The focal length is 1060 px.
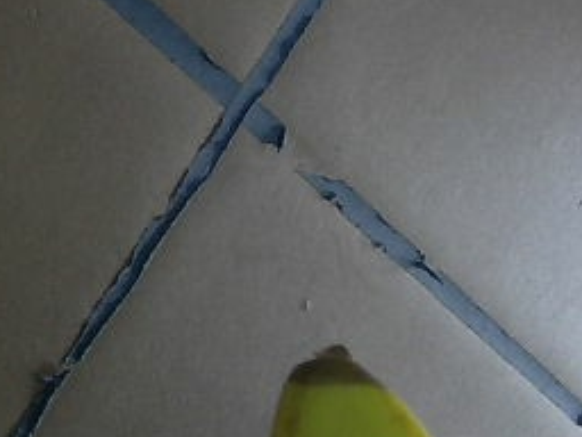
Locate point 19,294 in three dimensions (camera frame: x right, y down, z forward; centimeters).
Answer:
(-8.4, 2.4, 32.3)

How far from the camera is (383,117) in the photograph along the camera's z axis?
40.5 cm

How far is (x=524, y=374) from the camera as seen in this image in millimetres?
519

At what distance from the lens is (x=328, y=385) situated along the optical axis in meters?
0.195

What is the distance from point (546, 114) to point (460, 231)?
0.217 ft

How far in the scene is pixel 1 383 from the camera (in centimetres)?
32.8

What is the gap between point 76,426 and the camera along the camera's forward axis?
1.157 ft

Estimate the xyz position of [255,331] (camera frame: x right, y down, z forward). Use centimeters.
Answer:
(-1.3, 4.1, 39.4)

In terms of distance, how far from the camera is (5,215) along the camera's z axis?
311 millimetres

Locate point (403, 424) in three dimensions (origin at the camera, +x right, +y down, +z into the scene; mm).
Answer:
(20, 37, 200)

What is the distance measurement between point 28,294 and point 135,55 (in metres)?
0.081

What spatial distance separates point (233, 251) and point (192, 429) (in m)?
0.067

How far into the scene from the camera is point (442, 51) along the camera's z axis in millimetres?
415

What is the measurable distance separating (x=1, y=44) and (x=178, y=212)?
0.089 m

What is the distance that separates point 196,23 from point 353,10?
0.069m

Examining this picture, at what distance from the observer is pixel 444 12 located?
41.0cm

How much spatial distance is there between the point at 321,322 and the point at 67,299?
117 mm

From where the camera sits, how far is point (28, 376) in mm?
334
